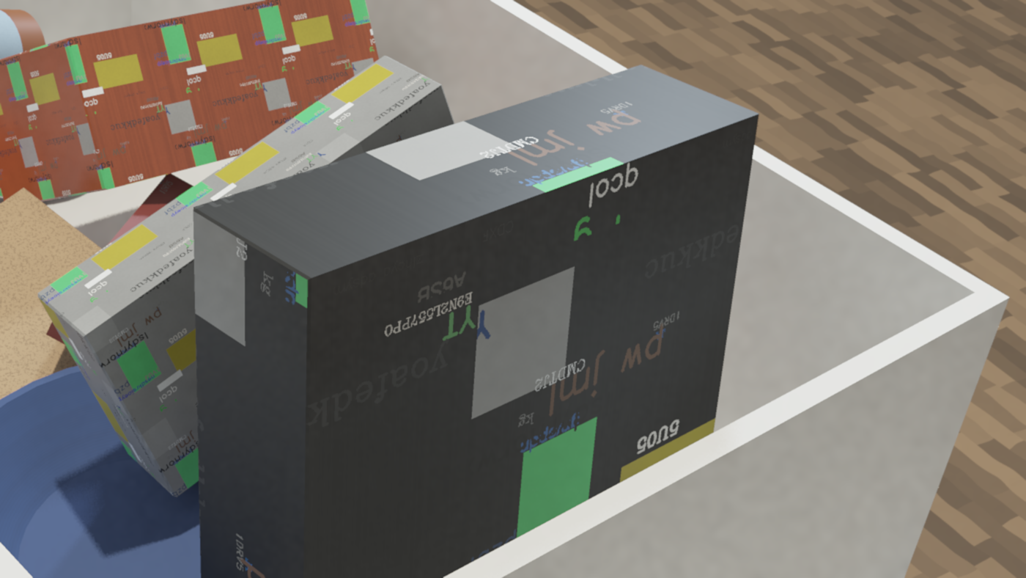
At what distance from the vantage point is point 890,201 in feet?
8.453

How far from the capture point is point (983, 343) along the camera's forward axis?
0.715 m

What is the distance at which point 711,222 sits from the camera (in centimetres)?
66.3

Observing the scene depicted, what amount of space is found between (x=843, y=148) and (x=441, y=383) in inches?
85.77

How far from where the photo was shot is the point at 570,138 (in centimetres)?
62.6

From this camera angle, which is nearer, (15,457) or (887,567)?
(15,457)

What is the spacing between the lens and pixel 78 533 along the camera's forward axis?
68.3 centimetres

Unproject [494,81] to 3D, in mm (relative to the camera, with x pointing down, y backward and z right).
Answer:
(-102, -877, -9)

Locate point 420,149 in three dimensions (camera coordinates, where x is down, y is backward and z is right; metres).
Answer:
(-0.047, -0.610, -0.032)

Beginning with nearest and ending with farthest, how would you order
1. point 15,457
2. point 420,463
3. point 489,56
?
point 420,463
point 15,457
point 489,56

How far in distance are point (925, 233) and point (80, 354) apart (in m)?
2.009

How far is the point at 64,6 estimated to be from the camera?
41.81 inches

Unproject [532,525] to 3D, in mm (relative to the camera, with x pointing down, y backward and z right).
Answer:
(87, -657, 7)

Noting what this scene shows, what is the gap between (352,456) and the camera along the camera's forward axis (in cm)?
56.9

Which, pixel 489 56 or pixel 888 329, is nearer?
pixel 888 329

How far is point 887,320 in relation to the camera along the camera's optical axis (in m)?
0.744

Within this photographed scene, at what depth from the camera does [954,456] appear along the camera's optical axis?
2094 mm

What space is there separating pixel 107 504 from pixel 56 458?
2.8 cm

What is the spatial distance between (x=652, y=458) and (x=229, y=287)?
0.211 meters

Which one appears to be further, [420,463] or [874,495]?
[874,495]

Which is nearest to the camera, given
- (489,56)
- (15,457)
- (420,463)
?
(420,463)

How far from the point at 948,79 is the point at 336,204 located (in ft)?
8.269

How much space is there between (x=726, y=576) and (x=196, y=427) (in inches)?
8.04
